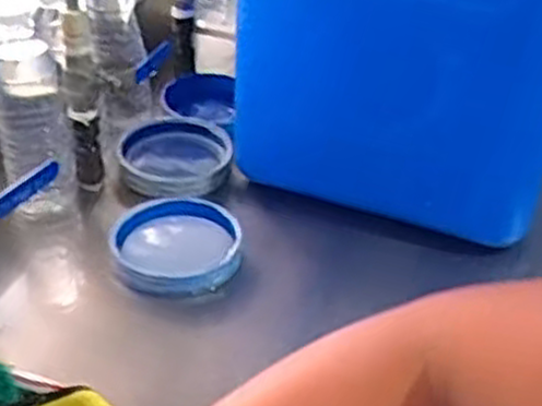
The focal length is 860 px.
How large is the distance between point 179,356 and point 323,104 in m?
0.271

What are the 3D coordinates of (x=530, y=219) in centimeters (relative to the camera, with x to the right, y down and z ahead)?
(26.8, 1.8, 86.9)

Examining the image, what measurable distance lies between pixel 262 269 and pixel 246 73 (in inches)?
7.48

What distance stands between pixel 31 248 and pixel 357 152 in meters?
0.345

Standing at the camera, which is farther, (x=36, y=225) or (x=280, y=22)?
(x=36, y=225)

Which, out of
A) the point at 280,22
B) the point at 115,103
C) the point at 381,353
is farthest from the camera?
the point at 115,103

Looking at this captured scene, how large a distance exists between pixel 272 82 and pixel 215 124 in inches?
7.08

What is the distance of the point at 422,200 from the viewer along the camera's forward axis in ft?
2.781

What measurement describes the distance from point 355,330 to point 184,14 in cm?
72.5

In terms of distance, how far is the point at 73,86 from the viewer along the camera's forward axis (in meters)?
0.836

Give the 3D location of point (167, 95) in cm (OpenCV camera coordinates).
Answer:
(-12.4, -13.0, 103.6)

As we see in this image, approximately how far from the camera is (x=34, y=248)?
88.9cm

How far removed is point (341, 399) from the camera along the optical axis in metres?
0.360

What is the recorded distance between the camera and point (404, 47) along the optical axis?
2.521 feet

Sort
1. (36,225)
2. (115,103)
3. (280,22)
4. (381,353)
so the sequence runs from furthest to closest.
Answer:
(115,103) → (36,225) → (280,22) → (381,353)

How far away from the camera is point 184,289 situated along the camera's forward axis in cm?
77.6

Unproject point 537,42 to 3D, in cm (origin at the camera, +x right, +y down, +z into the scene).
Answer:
(25.0, -15.1, 78.3)

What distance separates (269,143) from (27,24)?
0.250m

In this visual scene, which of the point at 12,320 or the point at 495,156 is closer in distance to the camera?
the point at 495,156

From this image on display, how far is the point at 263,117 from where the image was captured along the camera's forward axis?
2.760ft

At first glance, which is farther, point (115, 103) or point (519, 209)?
point (115, 103)

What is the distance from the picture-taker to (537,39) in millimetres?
780

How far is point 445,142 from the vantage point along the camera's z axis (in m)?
0.830
